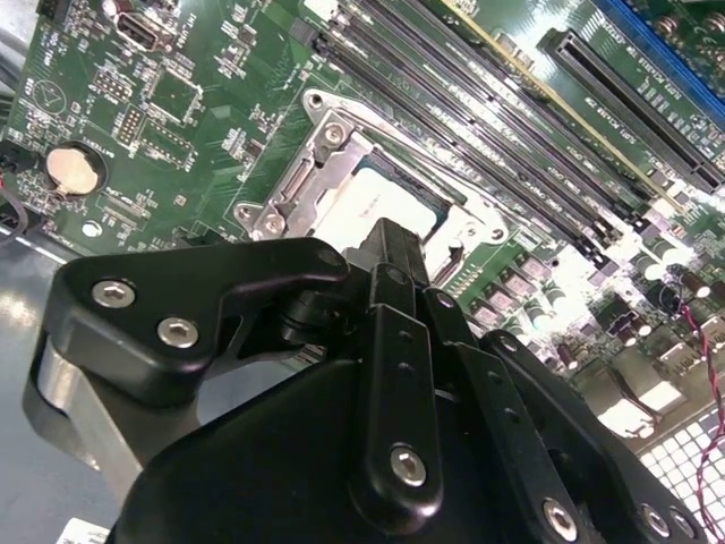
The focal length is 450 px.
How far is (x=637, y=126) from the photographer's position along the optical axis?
17.0 cm

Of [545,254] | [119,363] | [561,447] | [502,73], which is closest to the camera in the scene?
[119,363]

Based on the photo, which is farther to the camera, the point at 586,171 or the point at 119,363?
the point at 586,171

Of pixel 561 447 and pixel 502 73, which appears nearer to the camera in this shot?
pixel 561 447

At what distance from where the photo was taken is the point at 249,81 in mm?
169

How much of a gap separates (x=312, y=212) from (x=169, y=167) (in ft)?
0.20

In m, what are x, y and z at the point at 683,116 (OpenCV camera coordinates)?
(0.126, -0.060, 0.173)

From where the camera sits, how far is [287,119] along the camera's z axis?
0.18 metres

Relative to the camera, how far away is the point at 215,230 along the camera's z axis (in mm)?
200

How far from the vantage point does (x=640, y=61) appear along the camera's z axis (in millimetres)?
163

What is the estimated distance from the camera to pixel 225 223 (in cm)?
19.9

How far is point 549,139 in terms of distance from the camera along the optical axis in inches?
6.96

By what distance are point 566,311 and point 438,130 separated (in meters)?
0.11

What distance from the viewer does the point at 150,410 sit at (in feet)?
0.22

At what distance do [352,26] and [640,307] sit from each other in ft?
0.60

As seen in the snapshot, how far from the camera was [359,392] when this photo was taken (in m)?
0.08

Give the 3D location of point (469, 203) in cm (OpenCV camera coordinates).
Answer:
(4.6, -2.8, 19.1)

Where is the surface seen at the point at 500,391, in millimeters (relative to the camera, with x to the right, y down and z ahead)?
(28, 24, 90)

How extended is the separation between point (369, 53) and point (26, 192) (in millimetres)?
158

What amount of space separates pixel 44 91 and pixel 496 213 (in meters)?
0.19

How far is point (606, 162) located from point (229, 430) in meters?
0.18

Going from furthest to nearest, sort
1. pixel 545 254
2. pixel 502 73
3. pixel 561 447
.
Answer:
pixel 545 254, pixel 502 73, pixel 561 447

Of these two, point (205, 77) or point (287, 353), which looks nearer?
point (287, 353)
